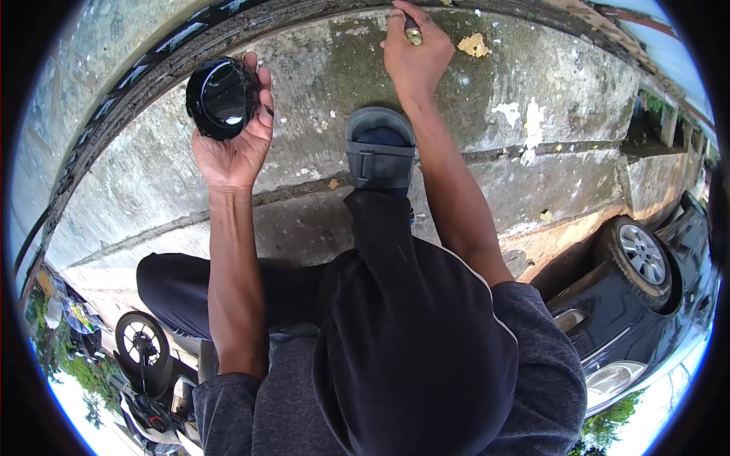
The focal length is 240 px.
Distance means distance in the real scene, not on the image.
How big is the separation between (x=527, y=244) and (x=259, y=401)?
867mm

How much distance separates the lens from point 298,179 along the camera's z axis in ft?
1.408

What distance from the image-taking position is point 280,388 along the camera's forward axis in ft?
0.615

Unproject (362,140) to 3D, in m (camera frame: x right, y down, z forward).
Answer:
(-0.010, -0.125, 0.352)

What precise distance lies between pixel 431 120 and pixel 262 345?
35.4 cm

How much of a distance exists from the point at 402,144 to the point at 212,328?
1.274ft

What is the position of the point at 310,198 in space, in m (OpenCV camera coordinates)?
(-0.121, -0.044, 0.469)

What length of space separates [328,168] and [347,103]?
0.130m

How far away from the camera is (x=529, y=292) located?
0.721 feet

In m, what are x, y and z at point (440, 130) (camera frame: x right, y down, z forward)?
(0.083, -0.104, 0.250)

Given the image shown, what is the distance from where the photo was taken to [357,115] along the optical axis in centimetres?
32.4

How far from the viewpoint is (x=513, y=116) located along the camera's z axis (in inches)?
14.34

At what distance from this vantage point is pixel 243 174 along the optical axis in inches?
9.09

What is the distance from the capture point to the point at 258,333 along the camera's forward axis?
0.255 meters

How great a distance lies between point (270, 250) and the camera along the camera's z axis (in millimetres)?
573

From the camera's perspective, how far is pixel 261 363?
0.246 m
